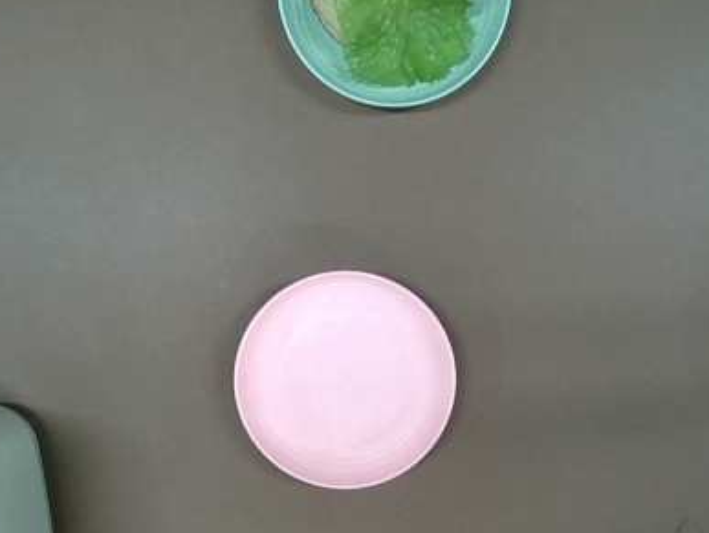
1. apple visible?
No.
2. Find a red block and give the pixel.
The camera can't see the red block from here.
